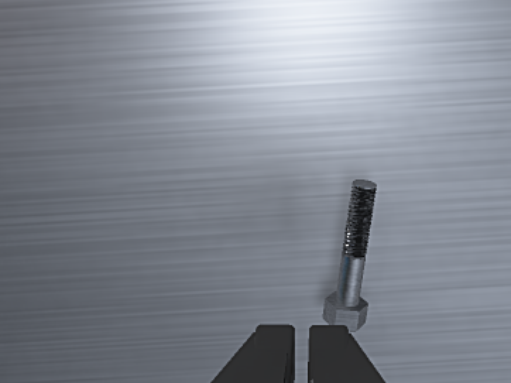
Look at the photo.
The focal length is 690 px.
Question: Relative to the gripper, how far over to the left or right is the bolt at (353, 260) in inches?
Answer: right by 0.5 inches

Question: In a straight line, how far is the spot at pixel (459, 36) from the fingertips in inches?
Answer: roughly 3.0 inches

Question: What's the distance from the claw tips to the spot at pixel (202, 277) in inches?
Answer: roughly 1.7 inches

Question: Distance from the jaw tips to the bolt at (353, 260) along the approach axis in inches?
Answer: roughly 1.1 inches

Question: If I want the jaws centered on the bolt at (353, 260) vertically in the wrist view, how far up or down do I go in inches?
Answer: up by 0.2 inches

